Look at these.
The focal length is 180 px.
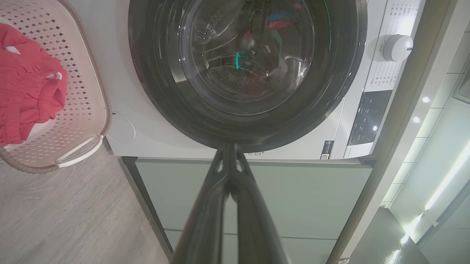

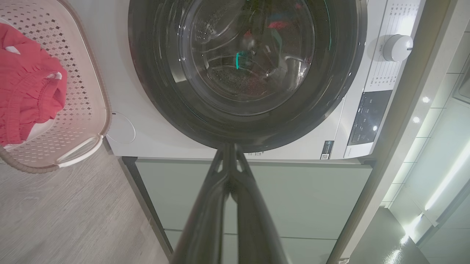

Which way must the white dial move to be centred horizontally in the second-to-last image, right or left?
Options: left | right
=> left
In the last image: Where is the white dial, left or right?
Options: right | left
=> right
